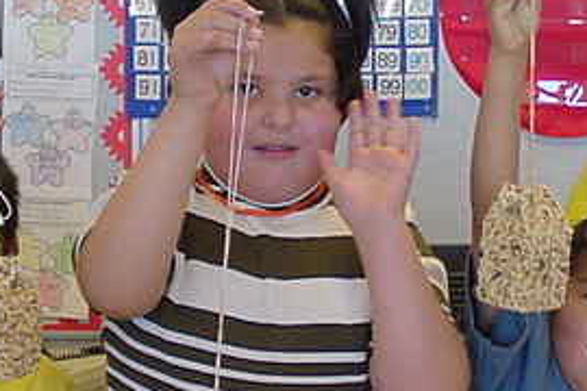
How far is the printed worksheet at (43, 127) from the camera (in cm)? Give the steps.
Endpoints: (49, 76), (49, 200)
Real span: about 27.7 cm
Apparent span = 200 - 76 = 124 px
Focal length: about 1080 px
Distance = focal length * real span / apparent span = 1080 * 27.7 / 124 = 241.3 cm
